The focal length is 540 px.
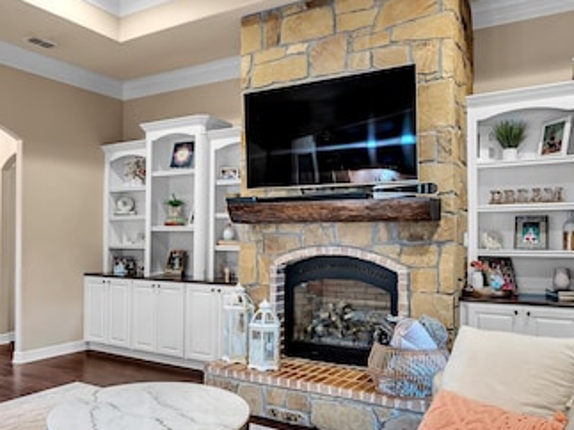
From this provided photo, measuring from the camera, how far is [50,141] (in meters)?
5.46

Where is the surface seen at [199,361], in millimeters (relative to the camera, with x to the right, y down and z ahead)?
(-839, 1399, 5019)

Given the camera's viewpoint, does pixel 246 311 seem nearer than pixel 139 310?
Yes

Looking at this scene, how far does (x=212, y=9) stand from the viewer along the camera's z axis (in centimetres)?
438

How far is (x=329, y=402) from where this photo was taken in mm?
3484

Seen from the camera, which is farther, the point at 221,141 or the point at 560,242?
the point at 221,141

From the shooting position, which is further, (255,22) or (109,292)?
(109,292)

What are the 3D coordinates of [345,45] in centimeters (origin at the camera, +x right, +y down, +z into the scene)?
(42, -125, 409)

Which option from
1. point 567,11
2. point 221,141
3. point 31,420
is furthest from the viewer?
point 221,141

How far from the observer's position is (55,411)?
2.35m

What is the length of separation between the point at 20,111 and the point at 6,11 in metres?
1.21

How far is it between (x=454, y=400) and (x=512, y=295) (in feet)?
6.71

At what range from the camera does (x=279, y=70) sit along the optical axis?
4.33 meters

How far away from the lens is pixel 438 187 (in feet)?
12.4

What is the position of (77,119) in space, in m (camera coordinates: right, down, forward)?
(-2.30, -1.03, 5.74)

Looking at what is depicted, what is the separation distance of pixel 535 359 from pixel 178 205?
4.18 m

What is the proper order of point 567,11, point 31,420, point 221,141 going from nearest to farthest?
point 31,420 → point 567,11 → point 221,141

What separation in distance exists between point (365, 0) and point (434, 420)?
9.95 ft

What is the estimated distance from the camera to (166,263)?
587 centimetres

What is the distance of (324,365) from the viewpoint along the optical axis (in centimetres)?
407

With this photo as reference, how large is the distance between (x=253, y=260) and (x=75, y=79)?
301cm

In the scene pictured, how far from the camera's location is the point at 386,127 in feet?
12.7

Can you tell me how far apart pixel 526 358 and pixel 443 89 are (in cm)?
216
